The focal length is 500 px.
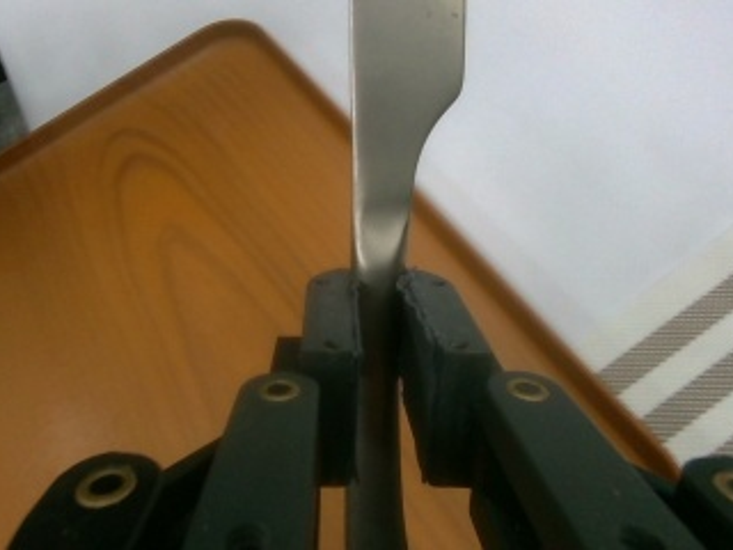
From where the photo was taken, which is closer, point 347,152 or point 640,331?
point 640,331

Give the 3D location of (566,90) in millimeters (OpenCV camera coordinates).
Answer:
(108, -100, 278)

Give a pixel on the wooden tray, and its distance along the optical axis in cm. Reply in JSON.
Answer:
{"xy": [111, 253], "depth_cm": 26.9}

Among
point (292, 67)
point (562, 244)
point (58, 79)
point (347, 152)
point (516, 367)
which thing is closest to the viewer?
point (516, 367)

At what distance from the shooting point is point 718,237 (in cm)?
23.3

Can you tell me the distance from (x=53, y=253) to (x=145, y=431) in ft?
0.417

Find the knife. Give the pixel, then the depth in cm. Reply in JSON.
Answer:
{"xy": [402, 92], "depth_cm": 8.0}

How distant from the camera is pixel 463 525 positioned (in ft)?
0.631

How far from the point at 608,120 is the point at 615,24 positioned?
7.1 centimetres

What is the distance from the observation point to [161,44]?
344 millimetres

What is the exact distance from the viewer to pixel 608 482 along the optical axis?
55mm

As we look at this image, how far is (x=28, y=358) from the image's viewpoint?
24.8 cm

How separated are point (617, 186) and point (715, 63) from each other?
95mm

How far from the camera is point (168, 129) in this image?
30.3 centimetres

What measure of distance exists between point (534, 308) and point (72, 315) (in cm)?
23.5

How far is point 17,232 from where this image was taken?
0.286 meters

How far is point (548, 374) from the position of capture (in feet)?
0.693

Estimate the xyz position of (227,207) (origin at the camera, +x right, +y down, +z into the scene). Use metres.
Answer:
(-0.077, -0.038, 0.271)

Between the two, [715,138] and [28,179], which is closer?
[715,138]
